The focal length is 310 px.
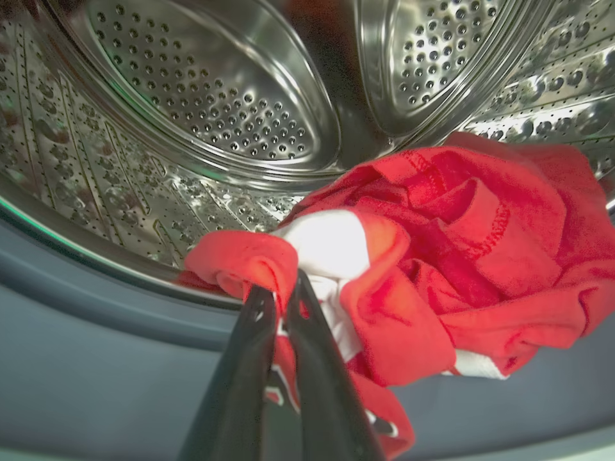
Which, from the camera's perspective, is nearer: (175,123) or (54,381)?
(54,381)

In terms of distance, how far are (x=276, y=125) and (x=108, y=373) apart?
0.34 metres

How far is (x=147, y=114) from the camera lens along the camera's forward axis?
37.4 centimetres

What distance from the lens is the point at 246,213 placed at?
381 mm

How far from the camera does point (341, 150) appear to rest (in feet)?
1.39

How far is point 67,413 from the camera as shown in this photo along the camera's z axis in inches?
3.97

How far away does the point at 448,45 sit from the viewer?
0.34 meters

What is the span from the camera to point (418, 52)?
1.143 ft

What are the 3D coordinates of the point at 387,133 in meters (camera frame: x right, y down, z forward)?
(0.096, -0.117, 0.390)

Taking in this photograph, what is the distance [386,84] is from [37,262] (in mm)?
366

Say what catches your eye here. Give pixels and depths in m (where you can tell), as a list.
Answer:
- steel drum [215, 84]: 0.362 m
- clothes [458, 256]
- grey rubber ring [9, 333]

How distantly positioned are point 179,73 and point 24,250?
0.29 meters

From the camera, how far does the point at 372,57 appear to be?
35.2cm

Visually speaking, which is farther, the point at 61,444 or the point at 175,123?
the point at 175,123

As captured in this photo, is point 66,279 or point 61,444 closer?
point 61,444

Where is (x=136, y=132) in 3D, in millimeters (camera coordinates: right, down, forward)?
(-200, -115, 360)

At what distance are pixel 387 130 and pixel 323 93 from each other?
8.9 cm

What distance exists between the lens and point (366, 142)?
0.41m
